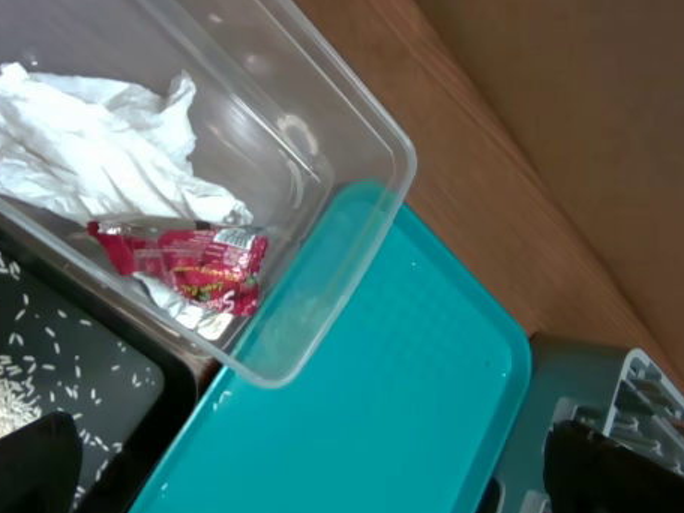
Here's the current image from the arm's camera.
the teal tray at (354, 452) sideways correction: 3.3 cm to the right
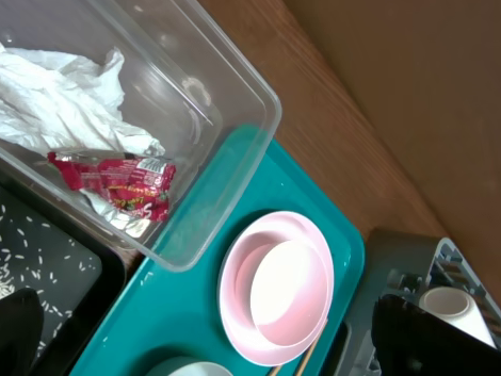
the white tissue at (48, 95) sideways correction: 12.7 cm to the left
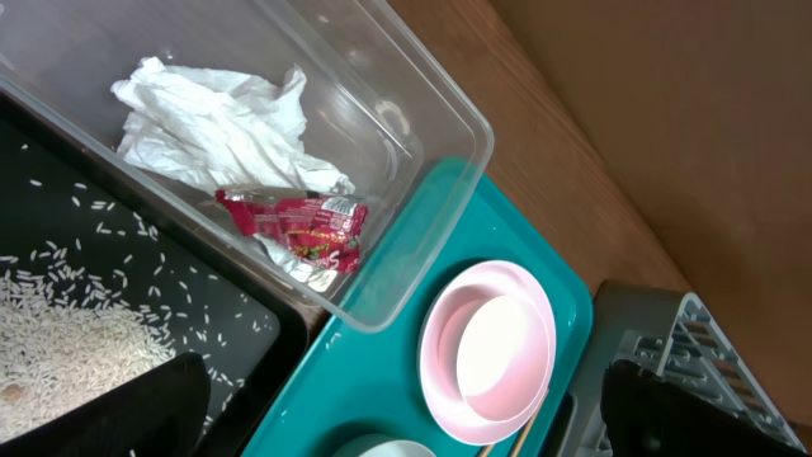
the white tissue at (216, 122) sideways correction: 12.7 cm to the left
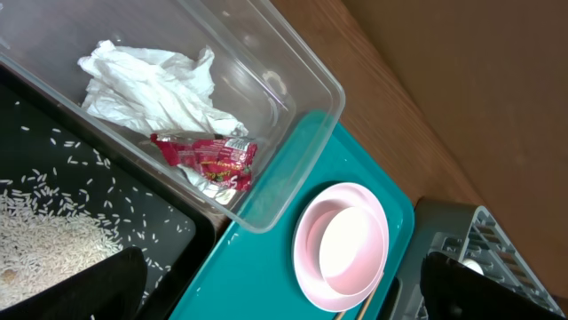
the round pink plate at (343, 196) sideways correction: 8.8 cm to the right
